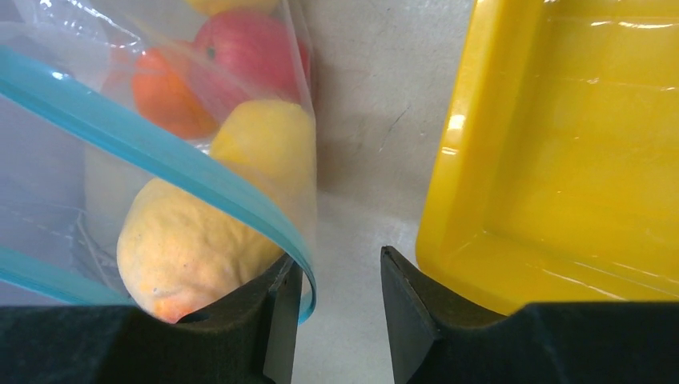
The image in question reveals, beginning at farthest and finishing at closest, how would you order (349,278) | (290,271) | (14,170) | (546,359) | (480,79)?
(14,170) → (349,278) → (480,79) → (290,271) → (546,359)

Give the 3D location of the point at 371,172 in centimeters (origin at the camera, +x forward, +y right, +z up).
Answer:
(23.8, 1.8, 1.7)

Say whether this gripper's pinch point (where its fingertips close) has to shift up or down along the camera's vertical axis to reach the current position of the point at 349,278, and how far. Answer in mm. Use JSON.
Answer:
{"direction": "down", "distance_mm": 35}

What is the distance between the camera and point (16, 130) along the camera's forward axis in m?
0.450

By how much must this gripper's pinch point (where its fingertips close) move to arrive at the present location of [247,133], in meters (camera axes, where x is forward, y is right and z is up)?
(0.017, -0.045, 0.056)

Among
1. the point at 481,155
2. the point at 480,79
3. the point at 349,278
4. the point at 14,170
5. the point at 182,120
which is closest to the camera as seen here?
the point at 480,79

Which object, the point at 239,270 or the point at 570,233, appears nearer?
the point at 239,270

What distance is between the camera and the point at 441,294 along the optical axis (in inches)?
3.69

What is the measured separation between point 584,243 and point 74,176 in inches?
24.31

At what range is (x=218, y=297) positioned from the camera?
118 millimetres

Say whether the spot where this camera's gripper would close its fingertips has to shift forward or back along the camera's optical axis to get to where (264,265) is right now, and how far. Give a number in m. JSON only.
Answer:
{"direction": "back", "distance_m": 0.020}

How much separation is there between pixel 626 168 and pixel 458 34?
4.31 inches

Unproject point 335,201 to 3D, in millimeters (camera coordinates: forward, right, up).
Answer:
(258, -8, -3)

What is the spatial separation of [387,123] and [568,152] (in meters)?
0.103

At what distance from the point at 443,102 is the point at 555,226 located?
92mm

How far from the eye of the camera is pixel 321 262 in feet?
0.894

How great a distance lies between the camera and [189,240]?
12.1 cm

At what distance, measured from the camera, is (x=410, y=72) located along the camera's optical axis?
214mm

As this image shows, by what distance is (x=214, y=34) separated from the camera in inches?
8.20

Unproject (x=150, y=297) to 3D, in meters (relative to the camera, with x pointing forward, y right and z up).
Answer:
(0.120, -0.068, -0.035)

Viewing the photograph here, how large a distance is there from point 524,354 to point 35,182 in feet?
2.084

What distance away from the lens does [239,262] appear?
122mm

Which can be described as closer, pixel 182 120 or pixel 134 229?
pixel 134 229

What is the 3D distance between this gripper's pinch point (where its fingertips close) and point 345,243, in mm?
109

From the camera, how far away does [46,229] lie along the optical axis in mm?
502

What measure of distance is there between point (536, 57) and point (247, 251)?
16.7cm

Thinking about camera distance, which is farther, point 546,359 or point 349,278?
point 349,278
